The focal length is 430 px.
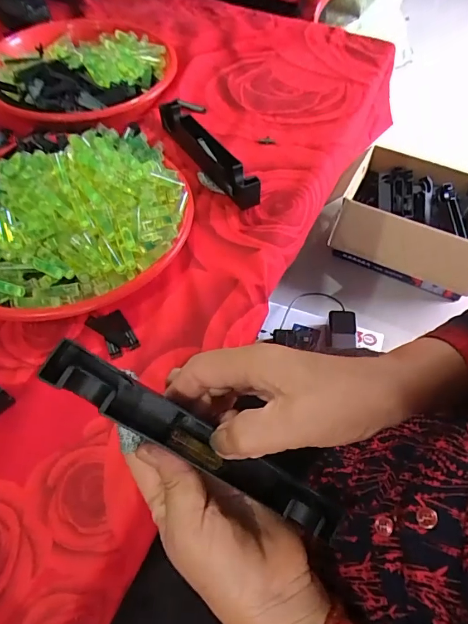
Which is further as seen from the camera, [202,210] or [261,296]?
[202,210]

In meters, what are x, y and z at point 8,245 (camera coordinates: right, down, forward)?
(-0.197, -0.057, 0.392)

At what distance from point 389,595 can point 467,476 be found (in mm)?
87

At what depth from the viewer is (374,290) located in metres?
1.091

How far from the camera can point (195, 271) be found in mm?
435

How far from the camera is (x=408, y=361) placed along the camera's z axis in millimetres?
245

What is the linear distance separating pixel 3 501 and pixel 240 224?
333mm

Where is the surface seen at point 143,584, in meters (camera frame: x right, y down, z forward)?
(-0.075, 0.225, 0.338)

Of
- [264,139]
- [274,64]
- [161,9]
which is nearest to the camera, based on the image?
[264,139]

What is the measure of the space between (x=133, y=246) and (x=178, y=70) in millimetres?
346

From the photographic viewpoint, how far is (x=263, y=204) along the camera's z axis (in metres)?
0.487

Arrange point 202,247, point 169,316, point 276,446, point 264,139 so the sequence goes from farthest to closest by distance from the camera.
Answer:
point 264,139 > point 202,247 > point 169,316 > point 276,446

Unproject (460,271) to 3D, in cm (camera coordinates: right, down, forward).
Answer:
(50.7, -8.9, 93.6)

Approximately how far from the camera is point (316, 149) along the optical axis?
542 millimetres

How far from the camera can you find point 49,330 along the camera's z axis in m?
0.397

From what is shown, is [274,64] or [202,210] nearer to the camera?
[202,210]

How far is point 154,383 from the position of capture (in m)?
0.366

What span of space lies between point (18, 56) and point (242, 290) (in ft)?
1.601

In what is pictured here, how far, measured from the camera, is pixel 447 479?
0.250m

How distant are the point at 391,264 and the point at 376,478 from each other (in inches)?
30.07

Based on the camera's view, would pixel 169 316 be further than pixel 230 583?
Yes

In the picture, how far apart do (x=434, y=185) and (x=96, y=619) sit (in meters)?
1.156

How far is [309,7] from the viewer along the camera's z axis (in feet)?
2.967
